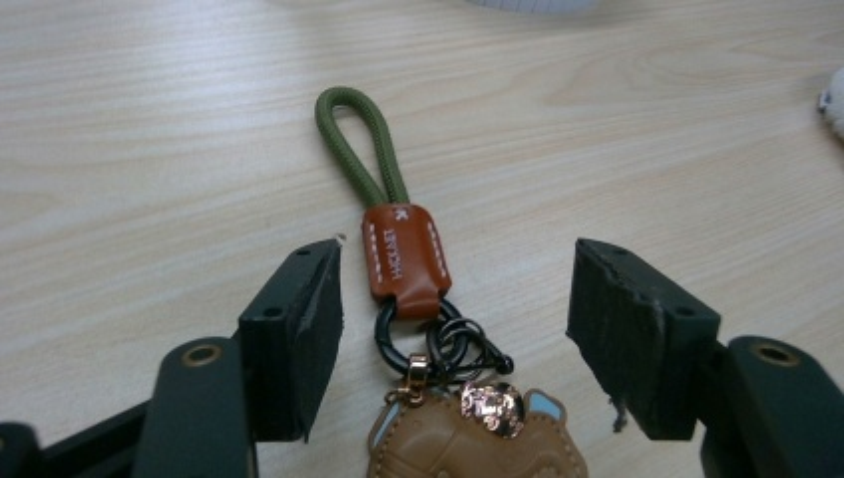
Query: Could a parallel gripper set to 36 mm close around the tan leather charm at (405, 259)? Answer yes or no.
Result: yes
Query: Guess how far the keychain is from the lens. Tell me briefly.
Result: Estimated at 110 mm.
